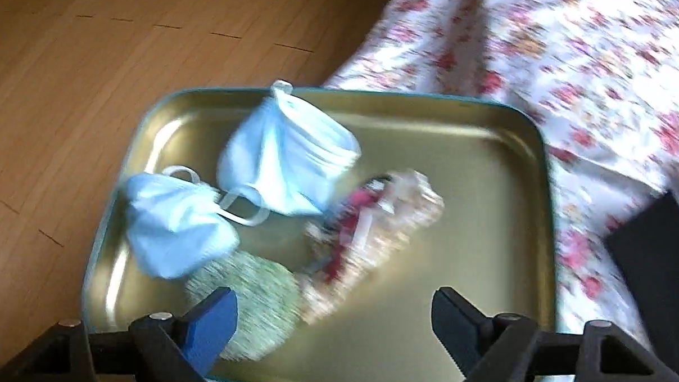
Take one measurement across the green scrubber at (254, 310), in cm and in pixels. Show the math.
Real size ≈ 6.1 cm
Edges: (224, 257), (276, 348)
Size in pixels = √((276 − 224)² + (348 − 257)²) = 105 px
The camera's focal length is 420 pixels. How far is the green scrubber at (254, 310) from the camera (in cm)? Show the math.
Depth = focal length × real size ÷ size in pixels = 420 × 6.1 ÷ 105 = 24.4 cm
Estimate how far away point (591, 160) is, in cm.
26.9
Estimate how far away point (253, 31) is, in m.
0.953
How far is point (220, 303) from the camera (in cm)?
12.4
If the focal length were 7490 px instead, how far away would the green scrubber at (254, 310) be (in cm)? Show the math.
Depth = focal length × real size ÷ size in pixels = 7490 × 6.1 ÷ 105 = 435.1 cm
